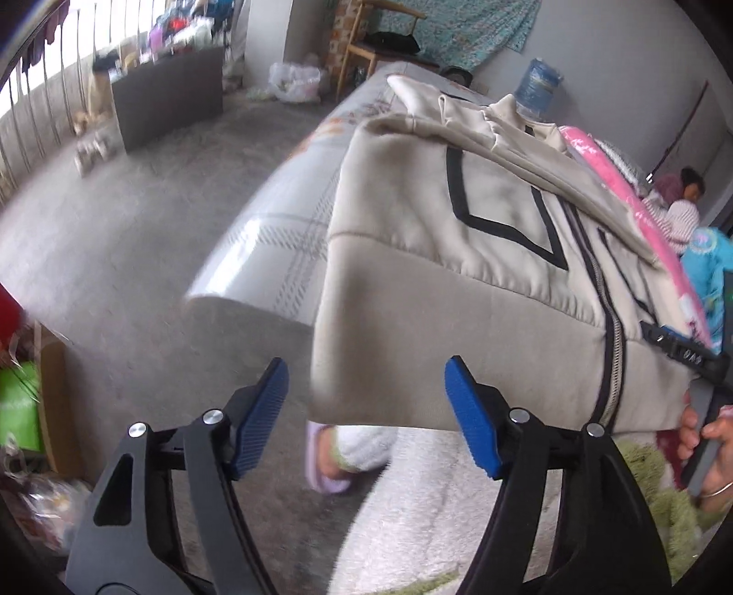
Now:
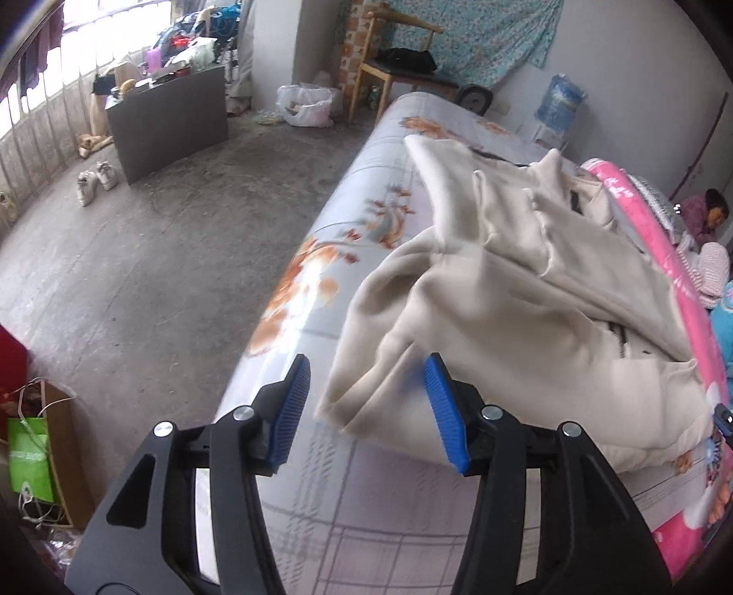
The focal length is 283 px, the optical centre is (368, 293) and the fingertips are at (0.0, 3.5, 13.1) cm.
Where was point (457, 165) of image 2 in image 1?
[428, 95]
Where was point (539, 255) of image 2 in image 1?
[488, 137]
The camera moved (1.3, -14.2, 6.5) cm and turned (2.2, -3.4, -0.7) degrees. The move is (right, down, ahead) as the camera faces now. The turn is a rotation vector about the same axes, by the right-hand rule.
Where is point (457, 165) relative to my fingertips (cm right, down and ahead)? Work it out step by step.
Same point in image 1: (428, 95)
Lens distortion: too large to triangulate
Depth by eye ~ 27.5 cm
Right of the camera ~ 9.7 cm
Down from the camera ~ -14.0 cm
Offset = (right, down, depth) - fingertips = (9.7, -14.0, 27.5) - (0.0, 3.5, 13.1) = (9.7, -17.5, 14.4) cm
Would the fingertips close on that exact spot? no
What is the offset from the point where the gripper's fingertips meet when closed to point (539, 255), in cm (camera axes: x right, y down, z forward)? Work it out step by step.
Same point in image 1: (488, 137)
Lens distortion: too large to triangulate
Depth by eye ~ 21.3 cm
Right of the camera ~ 14.9 cm
Down from the camera ~ -3.3 cm
Offset = (right, down, depth) - fingertips = (14.9, -3.3, 21.3) - (0.0, 3.5, 13.1) = (14.9, -6.8, 8.2) cm
Would the fingertips close on that exact spot? no
